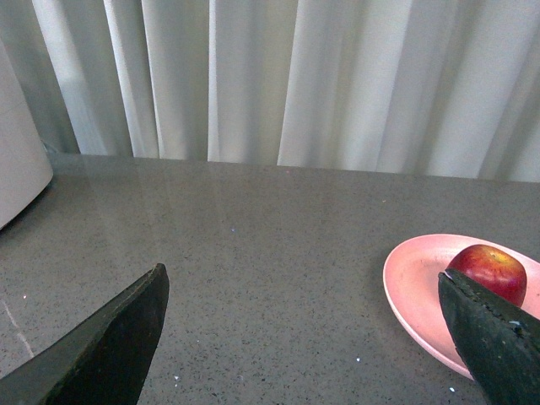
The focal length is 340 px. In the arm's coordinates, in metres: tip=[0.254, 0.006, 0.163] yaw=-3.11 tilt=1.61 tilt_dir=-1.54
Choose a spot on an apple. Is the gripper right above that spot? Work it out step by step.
Apple: pixel (490, 266)
Going straight down, the gripper lands: below the image
Offset right in the image ≈ 0.233 m
Offset up in the image ≈ 0.205 m
Image right, in the arm's axes = (cos(yaw), sin(yaw)) = (cos(-3.11), sin(-3.11)) = (-1.000, -0.032)
Image up, in the arm's axes = (-sin(yaw), cos(yaw)) = (0.032, -1.000)
Move = offset right * image right + offset up * image up = 0.233 * (-1.000, -0.032) + 0.205 * (0.032, -1.000) = (-0.226, -0.212) m
Goal = tip + move = (0.254, 0.006) + (-0.226, -0.212) = (0.028, -0.206) m
Length of the move = sqrt((-0.226)^2 + (-0.212)^2) = 0.310 m
Lined up (within 0.02 m)? 0.310 >= 0.02, so no
